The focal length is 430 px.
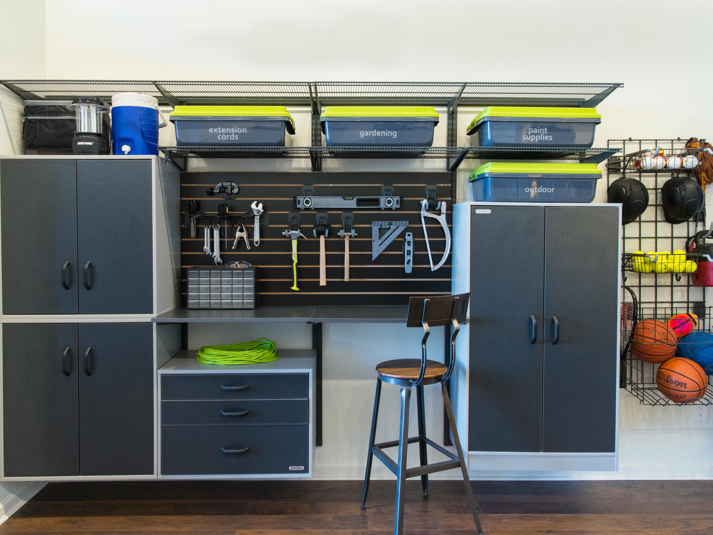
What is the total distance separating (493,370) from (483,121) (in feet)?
4.43

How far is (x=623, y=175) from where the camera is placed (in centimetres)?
265

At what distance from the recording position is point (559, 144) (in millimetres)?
2328

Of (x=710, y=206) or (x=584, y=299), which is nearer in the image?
(x=584, y=299)

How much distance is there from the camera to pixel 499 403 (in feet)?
7.43

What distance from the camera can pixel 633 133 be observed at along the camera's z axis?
8.87ft

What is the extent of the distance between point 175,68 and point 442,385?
2456 mm

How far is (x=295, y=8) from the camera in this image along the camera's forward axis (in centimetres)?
267

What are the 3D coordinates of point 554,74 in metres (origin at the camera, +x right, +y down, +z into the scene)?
(1.25, -1.21, 2.69)

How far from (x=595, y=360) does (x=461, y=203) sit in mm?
1088

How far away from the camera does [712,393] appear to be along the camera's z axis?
2628mm

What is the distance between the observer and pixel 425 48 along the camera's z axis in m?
2.69

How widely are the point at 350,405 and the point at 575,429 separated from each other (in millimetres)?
1278

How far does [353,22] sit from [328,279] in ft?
5.28

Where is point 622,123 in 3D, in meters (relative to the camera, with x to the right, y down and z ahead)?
(1.68, -0.91, 2.71)

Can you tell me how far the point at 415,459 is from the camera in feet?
9.01

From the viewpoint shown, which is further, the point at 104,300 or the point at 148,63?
the point at 148,63

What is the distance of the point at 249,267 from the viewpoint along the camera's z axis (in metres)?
2.57

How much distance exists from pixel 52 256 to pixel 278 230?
1171 mm

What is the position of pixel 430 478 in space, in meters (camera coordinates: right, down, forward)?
(0.45, 1.30, 2.64)
